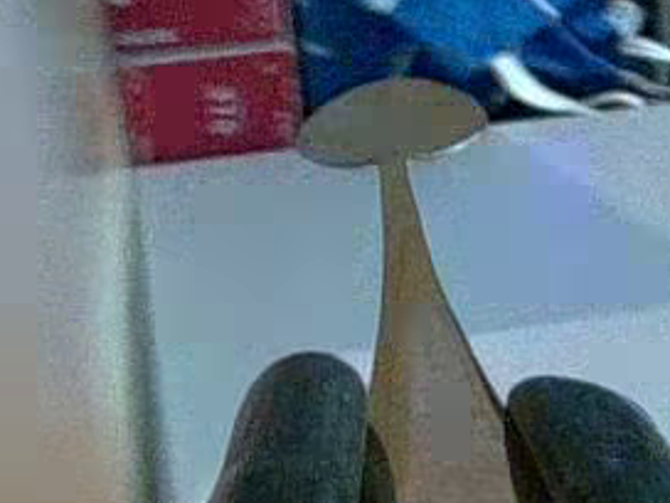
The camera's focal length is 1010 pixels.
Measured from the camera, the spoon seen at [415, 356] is 11.0 centimeters away.
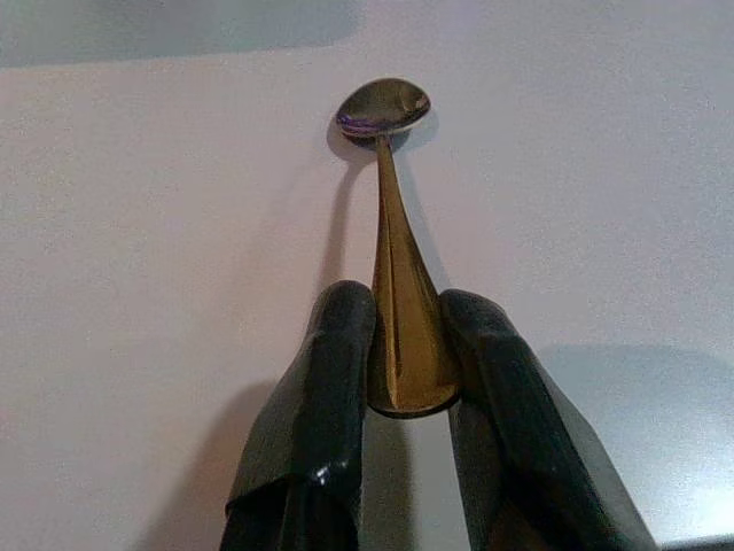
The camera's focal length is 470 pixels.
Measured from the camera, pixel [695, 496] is 9.7 centimeters away.
